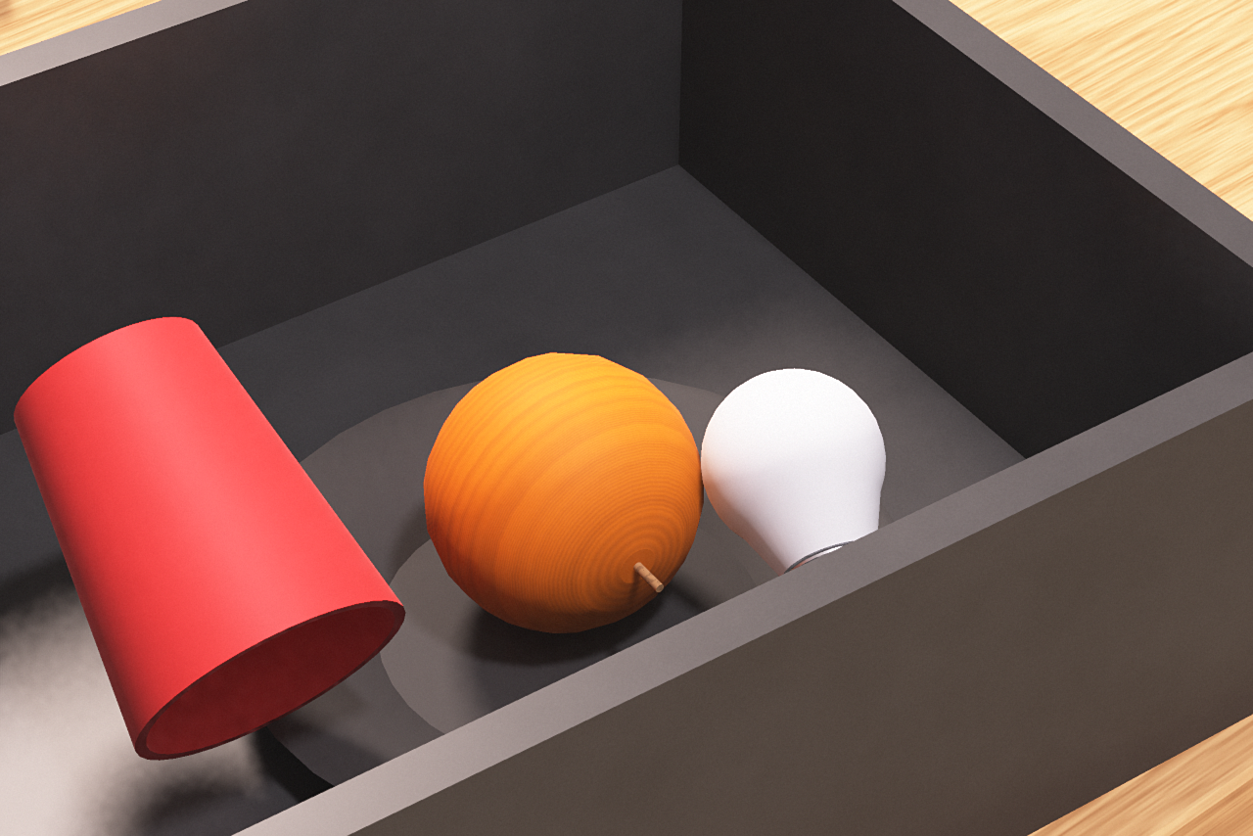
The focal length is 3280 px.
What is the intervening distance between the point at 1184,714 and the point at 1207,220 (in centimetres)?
12.9

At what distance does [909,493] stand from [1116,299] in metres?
0.092

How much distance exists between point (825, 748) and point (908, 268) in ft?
0.779

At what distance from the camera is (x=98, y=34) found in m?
0.905

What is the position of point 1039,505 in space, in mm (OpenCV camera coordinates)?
(96, 20, 762)

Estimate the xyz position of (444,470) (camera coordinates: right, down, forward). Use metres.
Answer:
(-0.047, 0.014, 0.855)

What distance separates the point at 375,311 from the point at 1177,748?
28.7 cm

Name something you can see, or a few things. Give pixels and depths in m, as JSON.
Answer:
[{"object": "cup", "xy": [195, 541], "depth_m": 0.787}]

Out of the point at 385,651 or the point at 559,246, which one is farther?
the point at 559,246

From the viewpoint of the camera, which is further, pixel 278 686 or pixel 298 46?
pixel 298 46

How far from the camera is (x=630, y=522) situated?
84.5 centimetres

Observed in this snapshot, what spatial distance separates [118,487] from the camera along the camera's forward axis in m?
0.796

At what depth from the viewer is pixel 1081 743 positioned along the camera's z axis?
2.732 ft

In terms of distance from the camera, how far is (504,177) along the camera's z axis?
40.05 inches

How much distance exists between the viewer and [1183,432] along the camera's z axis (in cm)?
78.0

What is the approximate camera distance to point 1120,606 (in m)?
0.807

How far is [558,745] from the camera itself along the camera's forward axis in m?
0.704

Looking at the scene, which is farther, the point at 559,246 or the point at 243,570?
the point at 559,246
